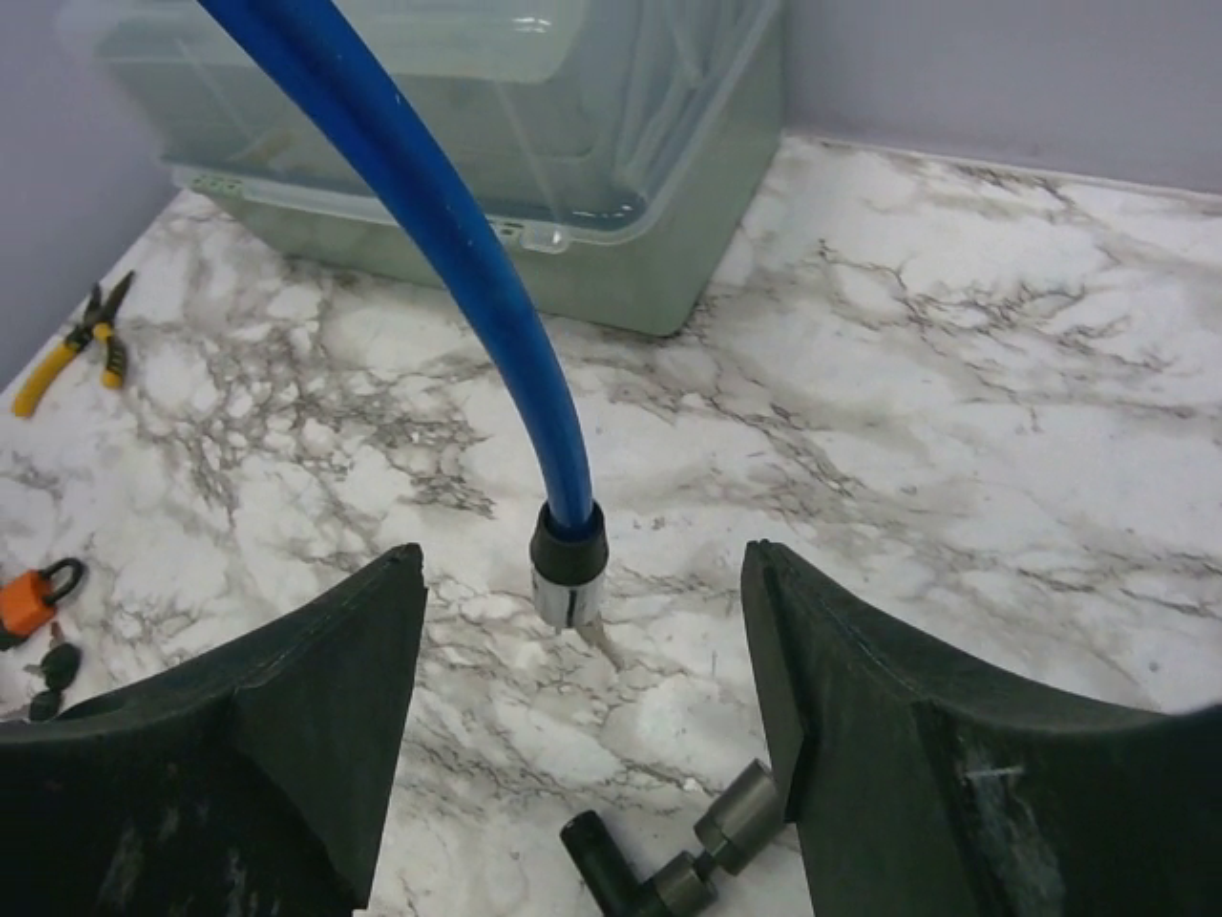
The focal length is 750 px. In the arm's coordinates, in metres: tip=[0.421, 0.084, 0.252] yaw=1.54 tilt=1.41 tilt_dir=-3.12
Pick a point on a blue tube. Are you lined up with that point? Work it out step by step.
Blue tube: pixel (302, 42)
Spot straight below the gripper: (758, 752)
Gap right in the image ≈ 0.002 m
Gap up in the image ≈ 0.020 m
Image right, in the arm's axes = (cos(yaw), sin(yaw)) = (cos(1.54), sin(1.54)) = (0.031, 1.000)
Image up, in the arm's axes = (-sin(yaw), cos(yaw)) = (-1.000, 0.031)
Move = gap right × image right + gap up × image up = 0.002 × (0.031, 1.000) + 0.020 × (-1.000, 0.031) = (-0.020, 0.003) m
New position = tip + move = (0.421, 0.084) + (-0.020, 0.003) = (0.401, 0.087) m
Length of the move = √((-0.020)² + 0.003²) = 0.02022 m
Lined up (within 0.02 m)? 0.02022 ≥ 0.02, so no
